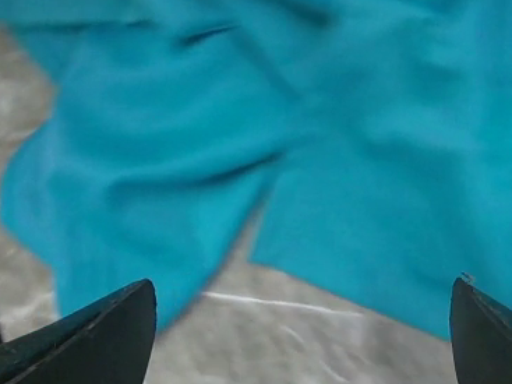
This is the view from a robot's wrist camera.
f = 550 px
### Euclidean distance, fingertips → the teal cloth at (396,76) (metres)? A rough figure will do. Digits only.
0.11

